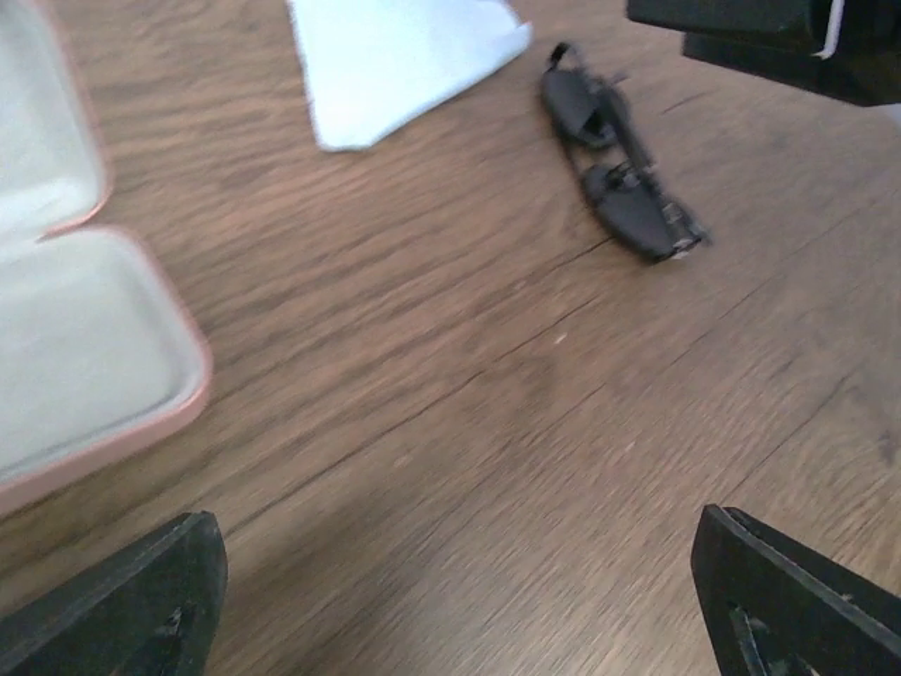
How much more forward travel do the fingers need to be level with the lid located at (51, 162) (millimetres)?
Estimated 89 mm.
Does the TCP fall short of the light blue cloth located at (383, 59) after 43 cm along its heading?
no
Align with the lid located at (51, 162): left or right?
I'm going with left.
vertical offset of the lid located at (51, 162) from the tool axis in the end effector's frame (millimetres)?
Move the gripper 53 mm up.
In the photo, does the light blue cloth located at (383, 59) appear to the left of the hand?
yes
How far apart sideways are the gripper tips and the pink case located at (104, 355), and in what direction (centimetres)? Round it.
Roughly 11 cm left.
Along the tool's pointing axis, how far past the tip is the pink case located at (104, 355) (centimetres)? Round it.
About 7 cm.
